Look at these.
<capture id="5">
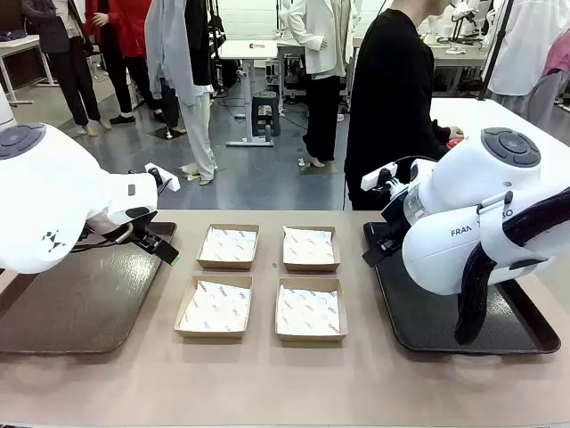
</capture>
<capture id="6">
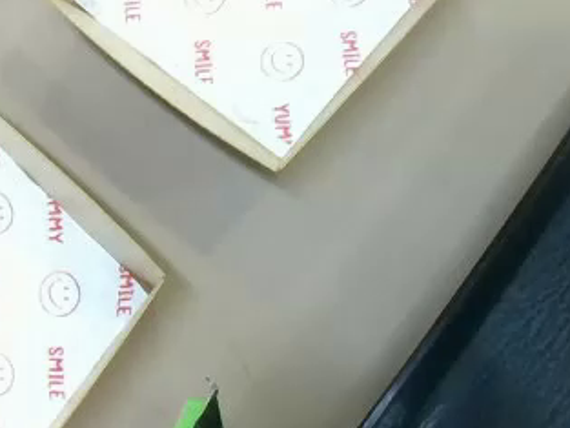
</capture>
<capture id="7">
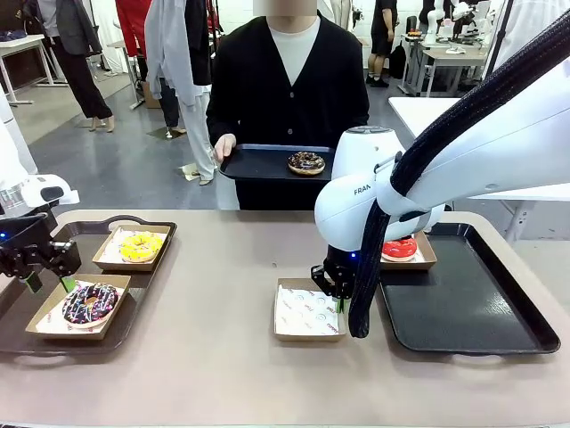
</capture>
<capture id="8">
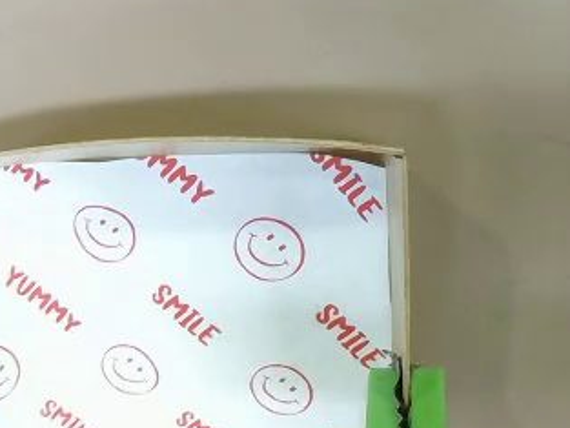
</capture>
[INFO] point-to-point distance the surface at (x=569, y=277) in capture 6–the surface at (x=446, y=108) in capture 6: 8.4 cm
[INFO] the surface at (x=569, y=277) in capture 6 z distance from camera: 24.2 cm
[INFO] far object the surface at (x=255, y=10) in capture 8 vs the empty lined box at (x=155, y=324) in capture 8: The empty lined box at (x=155, y=324) in capture 8
